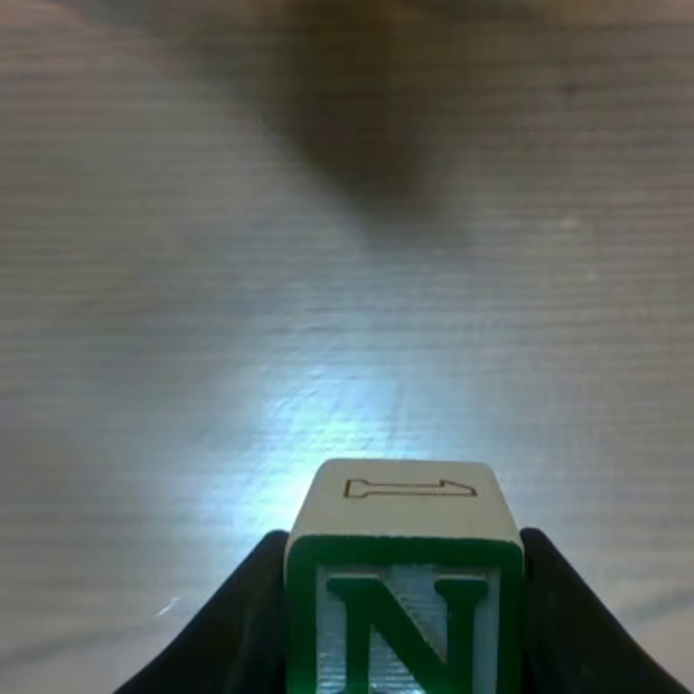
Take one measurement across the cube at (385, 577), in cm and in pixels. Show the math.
Physical span ≈ 2.8 cm
Edge pixels: (286, 577), (521, 577)
Span in the image = 521 - 286 = 235 px
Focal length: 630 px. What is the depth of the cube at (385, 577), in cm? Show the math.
Depth = focal length · physical span / span in the image = 630 · 2.8 / 235 = 7.5 cm
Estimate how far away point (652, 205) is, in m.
0.18
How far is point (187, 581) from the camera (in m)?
0.20
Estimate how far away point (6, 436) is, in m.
0.18
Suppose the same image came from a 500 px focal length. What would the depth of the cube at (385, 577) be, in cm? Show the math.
Depth = focal length · physical span / span in the image = 500 · 2.8 / 235 = 6.0 cm
